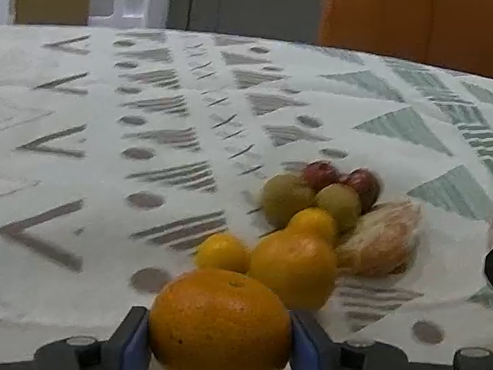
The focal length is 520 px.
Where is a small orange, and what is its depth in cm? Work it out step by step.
Location: (225, 253)
Opposite edges: (198, 248), (248, 255)
Span in the image = sqrt((248 - 198)**2 + (255 - 248)**2) = 50 px
Real span ~ 2.3 cm
Depth = focal length * real span / span in the image = 520 * 2.3 / 50 = 23.9 cm
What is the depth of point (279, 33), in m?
1.736
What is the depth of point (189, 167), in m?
0.302
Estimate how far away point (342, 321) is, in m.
0.229
